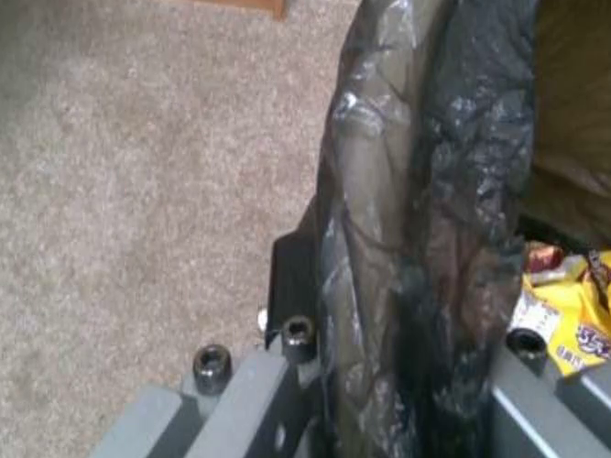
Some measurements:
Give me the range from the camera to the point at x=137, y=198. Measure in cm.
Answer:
52.7 cm
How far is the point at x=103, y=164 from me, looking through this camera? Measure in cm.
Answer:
54.1 cm
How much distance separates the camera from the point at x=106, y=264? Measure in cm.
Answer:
49.0 cm
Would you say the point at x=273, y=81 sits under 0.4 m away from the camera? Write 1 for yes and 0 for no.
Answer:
0
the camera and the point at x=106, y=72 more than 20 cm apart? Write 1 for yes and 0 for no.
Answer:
1
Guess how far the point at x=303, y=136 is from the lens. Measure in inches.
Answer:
23.0 in
